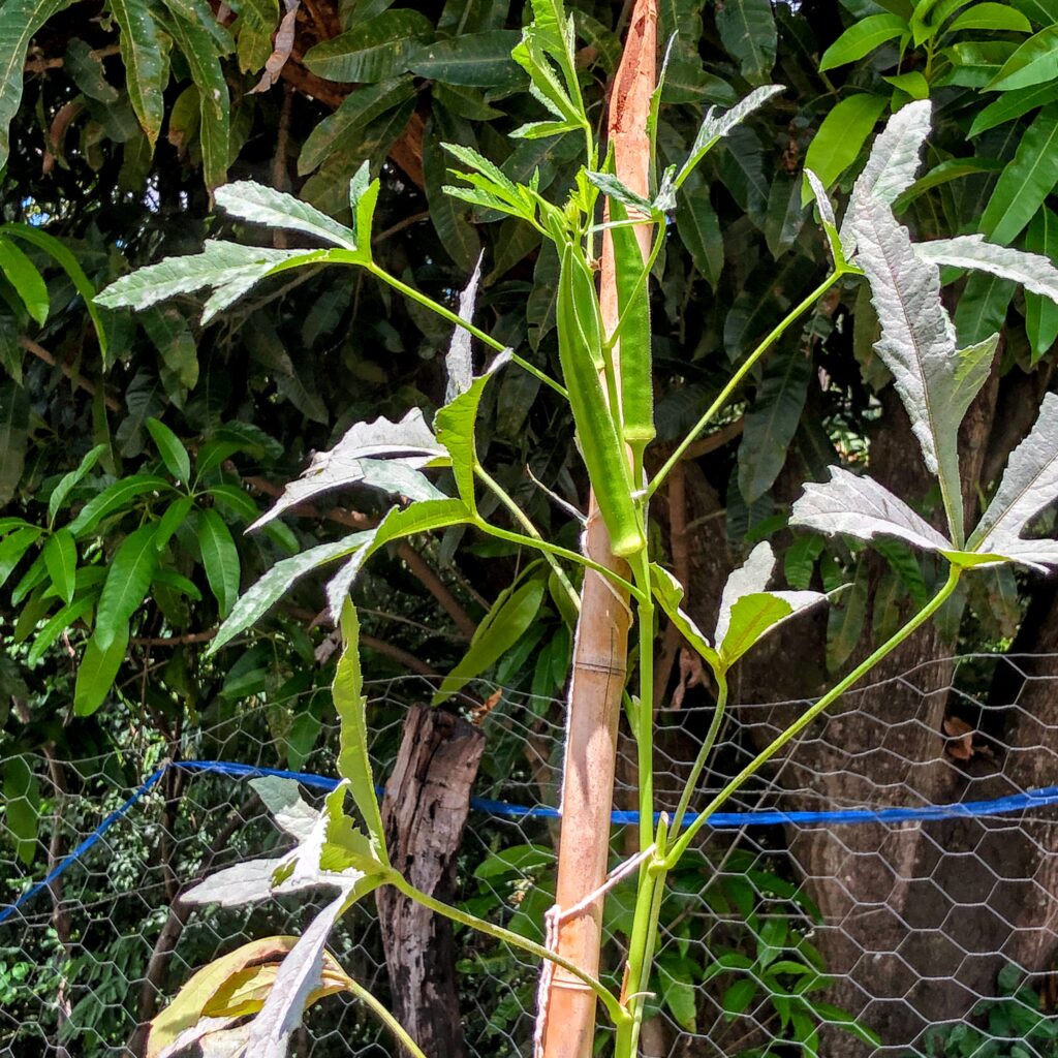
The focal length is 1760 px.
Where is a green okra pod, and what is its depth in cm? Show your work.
Pixel: (593, 404)
Edges: (566, 248), (625, 555)
Size in pixels = √((625 − 566)² + (555 − 248)²) = 313 px
Real size ≈ 16.0 cm
Depth = focal length × real size ÷ size in pixels = 1760 × 16.0 ÷ 313 = 90.0 cm
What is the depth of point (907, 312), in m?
0.83
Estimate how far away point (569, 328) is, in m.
0.89
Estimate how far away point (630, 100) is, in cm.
101.9
